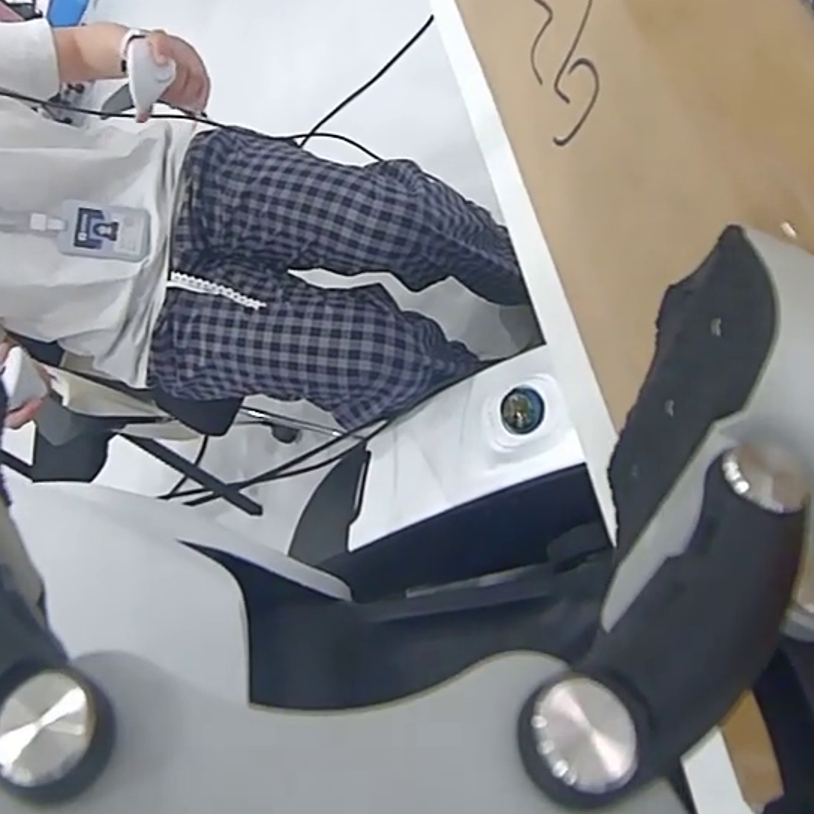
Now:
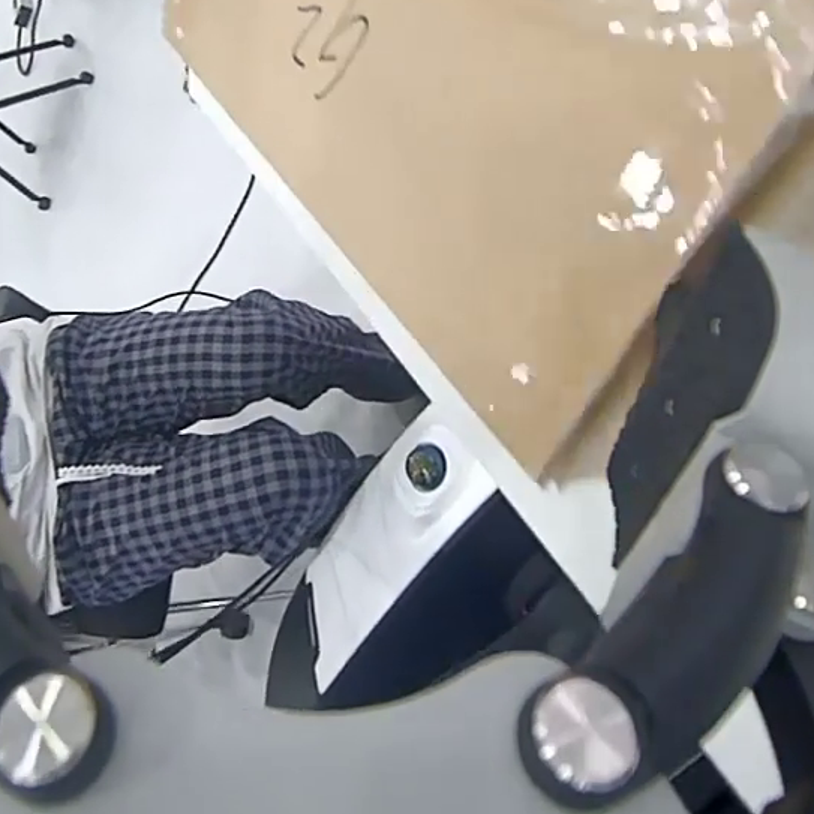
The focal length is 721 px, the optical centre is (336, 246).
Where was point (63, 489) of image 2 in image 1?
[172, 292]
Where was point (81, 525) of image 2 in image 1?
[180, 329]
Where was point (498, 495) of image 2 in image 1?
[582, 467]
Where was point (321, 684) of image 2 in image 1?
[352, 542]
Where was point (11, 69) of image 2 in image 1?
out of view
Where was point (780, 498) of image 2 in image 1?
on the gripper
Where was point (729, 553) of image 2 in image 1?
on the gripper
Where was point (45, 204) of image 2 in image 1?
out of view
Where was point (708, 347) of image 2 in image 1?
on the gripper
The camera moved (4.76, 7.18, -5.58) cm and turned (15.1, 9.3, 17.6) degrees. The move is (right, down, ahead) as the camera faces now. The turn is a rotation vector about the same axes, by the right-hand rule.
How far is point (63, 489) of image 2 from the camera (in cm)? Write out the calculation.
Same point in image 1: (172, 292)
Lens distortion: small
Corrected for the turn = (172, 292) rotated by (-15.1, -9.3, -17.6) degrees = (85, 570)
Disparity in y = 570 - 489 = 81 px
Pixels from centre = 570 - 246 = 324 px
Depth = (focal length * move down - pixels from centre * move ahead) / disparity = (721 * 7.18 - 324 * (-5.58)) / 81 = (5176.78 - (-1807.92)) / 81 = 6984.7 / 81 = 86.2 cm
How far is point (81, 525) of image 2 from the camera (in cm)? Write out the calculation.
Same point in image 1: (180, 329)
Lens distortion: small
Corrected for the turn = (180, 329) rotated by (-15.1, -9.3, -17.6) degrees = (104, 609)
Disparity in y = 609 - 525 = 84 px
Pixels from centre = 609 - 246 = 363 px
Depth = (focal length * move down - pixels from centre * move ahead) / disparity = (721 * 7.18 - 363 * (-5.58)) / 84 = (5176.78 - (-2025.54)) / 84 = 7202.32 / 84 = 85.7 cm
